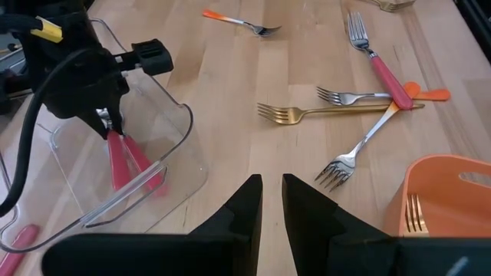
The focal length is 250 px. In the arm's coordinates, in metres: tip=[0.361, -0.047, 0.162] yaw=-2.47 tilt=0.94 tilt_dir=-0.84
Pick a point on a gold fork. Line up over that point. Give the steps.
Gold fork: pixel (284, 115)
Going straight down, the gripper lands at: (273, 252)
Offset right in the picture ≈ 0.024 m
Offset up in the picture ≈ 0.166 m
Picture right, in the arm's axes = (cos(yaw), sin(yaw)) = (cos(-2.47), sin(-2.47)) = (-0.783, -0.622)
Picture up, in the arm's axes = (-sin(yaw), cos(yaw)) = (0.622, -0.783)
Move = offset right × picture right + offset up × picture up = 0.024 × (-0.783, -0.622) + 0.166 × (0.622, -0.783) = (0.084, -0.145) m
Target = tip + move = (0.361, -0.047) + (0.084, -0.145) = (0.445, -0.192) m
Length of the move = √(0.084² + (-0.145)²) = 0.168 m
Lined up before moving (within 0.02 m)? 0.168 ≥ 0.02, so no
